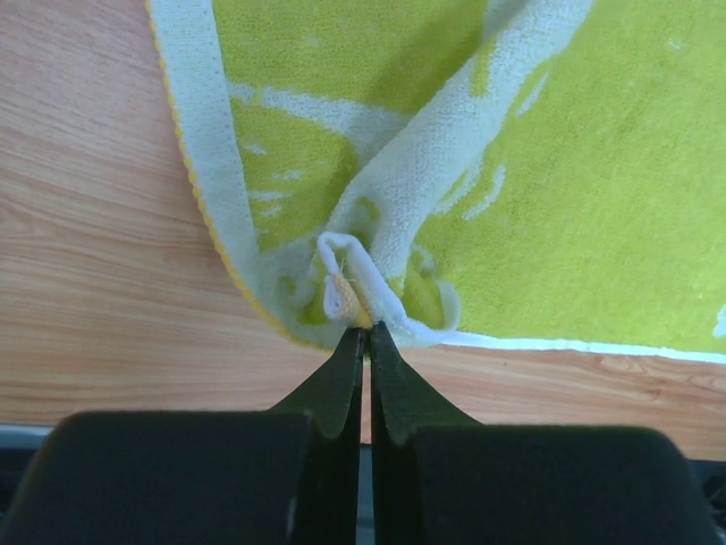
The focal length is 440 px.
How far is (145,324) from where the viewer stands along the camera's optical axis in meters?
0.154

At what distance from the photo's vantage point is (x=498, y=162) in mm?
159

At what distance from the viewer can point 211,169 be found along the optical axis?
13.1cm

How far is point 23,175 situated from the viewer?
0.396 feet

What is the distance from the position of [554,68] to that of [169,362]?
0.562ft

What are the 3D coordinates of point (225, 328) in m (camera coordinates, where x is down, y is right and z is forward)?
(0.020, -0.054, 0.164)

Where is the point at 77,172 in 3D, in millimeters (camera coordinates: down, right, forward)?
(-29, -83, 124)

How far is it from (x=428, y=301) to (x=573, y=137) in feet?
0.268

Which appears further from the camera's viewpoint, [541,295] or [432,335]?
[541,295]

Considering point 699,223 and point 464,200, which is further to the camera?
point 699,223

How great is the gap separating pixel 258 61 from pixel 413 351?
5.13 inches

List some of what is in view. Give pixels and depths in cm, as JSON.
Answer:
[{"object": "towel", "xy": [590, 204], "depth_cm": 18.3}]

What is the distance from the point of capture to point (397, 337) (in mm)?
152

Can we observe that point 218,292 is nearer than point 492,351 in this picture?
Yes

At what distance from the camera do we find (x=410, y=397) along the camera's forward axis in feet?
0.278

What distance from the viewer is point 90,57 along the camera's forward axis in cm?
11.2

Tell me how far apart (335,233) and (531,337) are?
0.401 feet

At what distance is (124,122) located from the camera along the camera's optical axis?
0.121m
